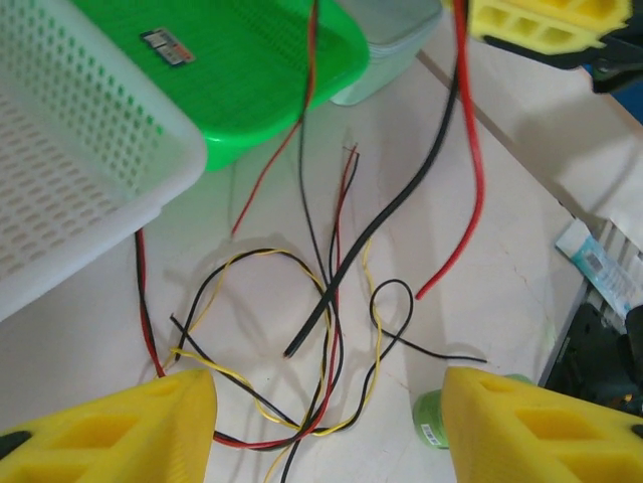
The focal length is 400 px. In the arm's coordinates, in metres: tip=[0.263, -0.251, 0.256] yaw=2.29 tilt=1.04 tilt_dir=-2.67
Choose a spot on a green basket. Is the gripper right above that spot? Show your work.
Green basket: pixel (239, 91)
Spot straight below the gripper: (200, 448)
Error right in the image ≈ -0.015 m, after correcting for the viewing angle (in raw pixels, the point is right of the landing spot)
Error up in the image ≈ 0.360 m
Image right, in the arm's axes = (cos(yaw), sin(yaw)) = (cos(2.29), sin(2.29)) = (-0.659, 0.752)
Image up, in the arm's axes = (-sin(yaw), cos(yaw)) = (-0.752, -0.659)
Move = error right * image right + error up * image up = -0.015 * (-0.659, 0.752) + 0.360 * (-0.752, -0.659) = (-0.261, -0.249) m
New position = tip + move = (0.263, -0.251) + (-0.261, -0.249) = (0.002, -0.500) m
Length of the move = sqrt((-0.261)^2 + (-0.249)^2) = 0.361 m
Lined up (within 0.02 m)? 0.361 >= 0.02, so no
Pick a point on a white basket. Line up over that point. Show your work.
White basket: pixel (98, 150)
Spot straight below the gripper: (200, 448)
Error right in the image ≈ -0.121 m
Error up in the image ≈ 0.217 m
Image right, in the arm's axes = (cos(yaw), sin(yaw)) = (cos(2.29), sin(2.29)) = (-0.659, 0.752)
Image up, in the arm's axes = (-sin(yaw), cos(yaw)) = (-0.752, -0.659)
Move = error right * image right + error up * image up = -0.121 * (-0.659, 0.752) + 0.217 * (-0.752, -0.659) = (-0.083, -0.234) m
New position = tip + move = (0.263, -0.251) + (-0.083, -0.234) = (0.180, -0.485) m
Length of the move = sqrt((-0.083)^2 + (-0.234)^2) = 0.248 m
Lined up already (within 0.02 m)? 0.248 >= 0.02, so no
